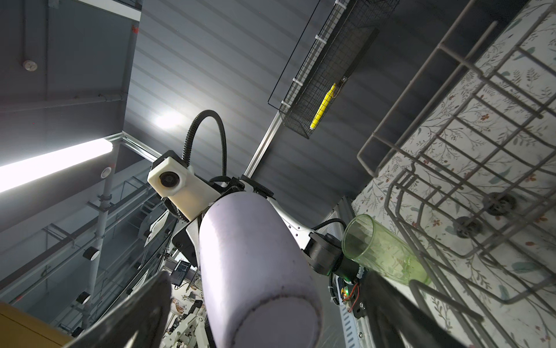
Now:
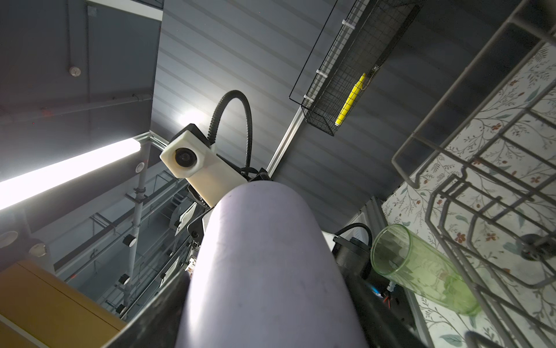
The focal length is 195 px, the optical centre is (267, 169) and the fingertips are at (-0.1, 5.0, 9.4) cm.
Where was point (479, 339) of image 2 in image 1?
[419, 285]
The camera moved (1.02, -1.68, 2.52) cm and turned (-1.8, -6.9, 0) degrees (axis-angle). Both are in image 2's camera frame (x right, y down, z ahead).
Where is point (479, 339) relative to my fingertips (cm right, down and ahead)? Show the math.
Same point in image 1: (419, 285)
Lens distortion: small
With the camera's turn undone = (419, 285) rotated by (1.8, 6.9, 0) degrees = (457, 289)
Shift in y = 289 − 339 = -50 px
Pixels from centre = 289 − 169 = 120 px
Depth = (focal length × move down − pixels from centre × move ahead) ÷ shift = (195 × (-1.68) − 120 × 2.52) ÷ (-50) = (-327.6 − 302.4) ÷ (-50) = -630 ÷ (-50) = 12.6 cm
Right of the camera ≈ 13.7 cm
Down from the camera ≈ 10.2 cm
From the fingertips = (right, down, depth) − fingertips = (13.7, 10.2, 12.6) − (-0.1, 5.0, 9.4) = (13.8, 5.2, 3.2) cm
Would closing now pinch that exact spot? no
